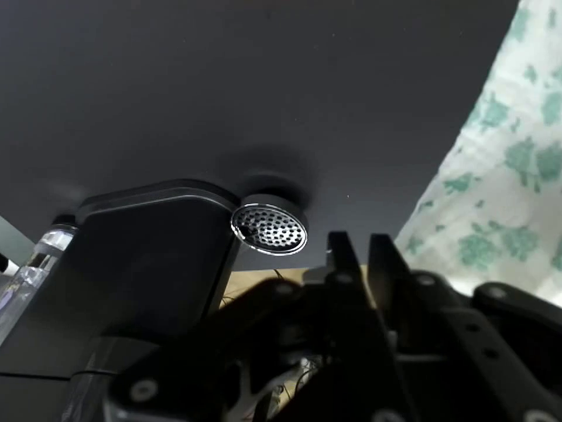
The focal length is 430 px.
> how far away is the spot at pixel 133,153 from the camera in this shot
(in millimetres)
Around 500 millimetres.
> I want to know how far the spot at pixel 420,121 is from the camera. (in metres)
Around 0.383 metres.
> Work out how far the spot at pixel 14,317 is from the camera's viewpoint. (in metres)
Around 0.567 metres.
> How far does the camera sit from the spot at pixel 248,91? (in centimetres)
Around 39.8 centimetres.
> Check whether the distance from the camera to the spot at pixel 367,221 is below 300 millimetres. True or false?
False.
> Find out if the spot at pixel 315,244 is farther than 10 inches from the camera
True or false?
True.
